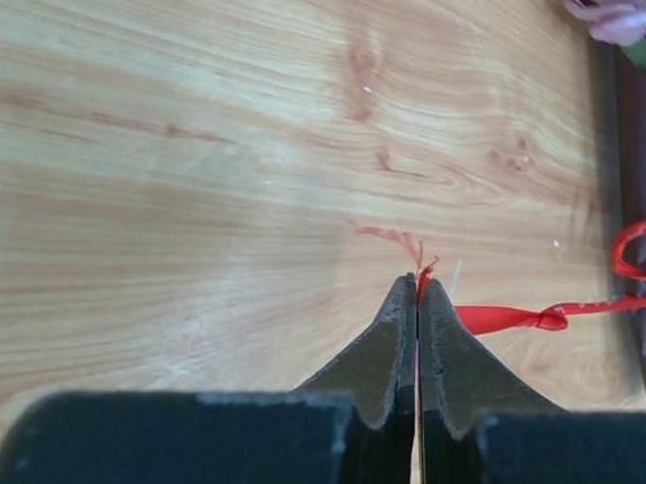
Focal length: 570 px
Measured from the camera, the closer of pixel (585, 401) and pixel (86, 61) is pixel (86, 61).
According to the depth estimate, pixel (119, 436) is 4 cm from the camera.
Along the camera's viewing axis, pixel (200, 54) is 17 cm out.
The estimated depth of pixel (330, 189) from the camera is 20 cm.
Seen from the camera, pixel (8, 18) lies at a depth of 15 cm.
